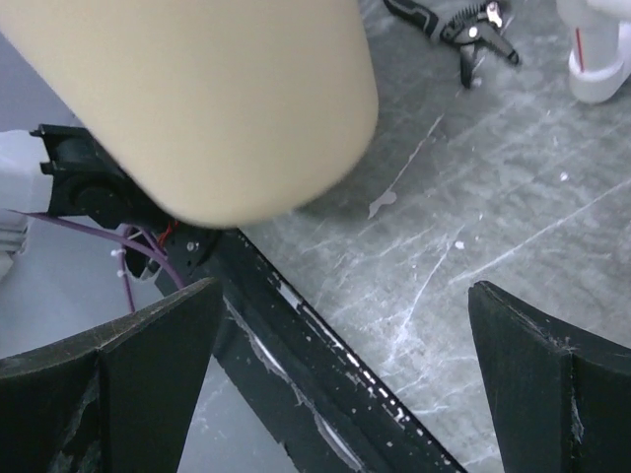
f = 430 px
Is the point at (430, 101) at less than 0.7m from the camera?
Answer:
yes
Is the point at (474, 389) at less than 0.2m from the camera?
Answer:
no
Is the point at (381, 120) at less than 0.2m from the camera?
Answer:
no
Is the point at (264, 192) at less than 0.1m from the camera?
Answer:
no
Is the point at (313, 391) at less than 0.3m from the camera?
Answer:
no
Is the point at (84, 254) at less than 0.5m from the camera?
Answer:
no
